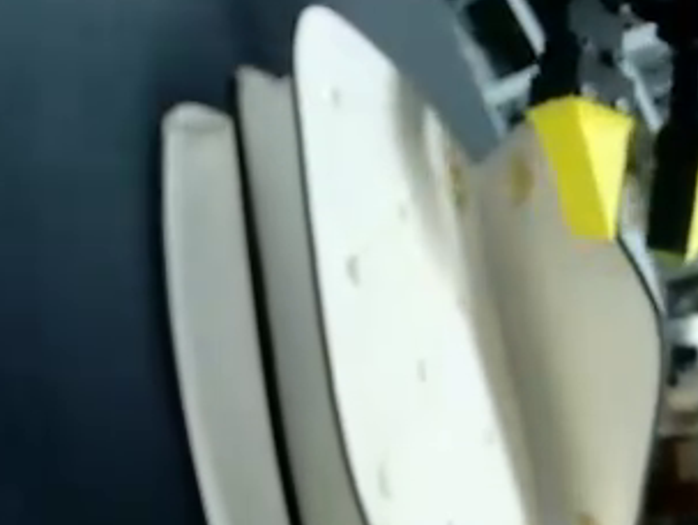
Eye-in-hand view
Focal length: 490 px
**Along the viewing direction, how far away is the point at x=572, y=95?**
The point at x=572, y=95 sits about 4.7 in away.

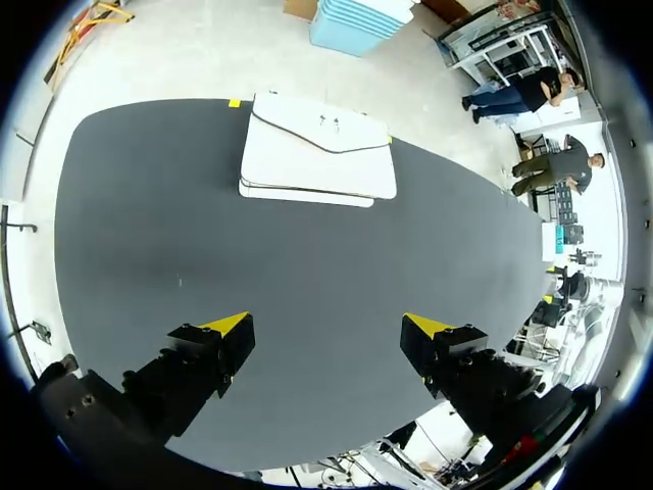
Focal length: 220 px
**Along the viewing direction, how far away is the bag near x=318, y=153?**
The bag near x=318, y=153 sits about 9.2 in away.

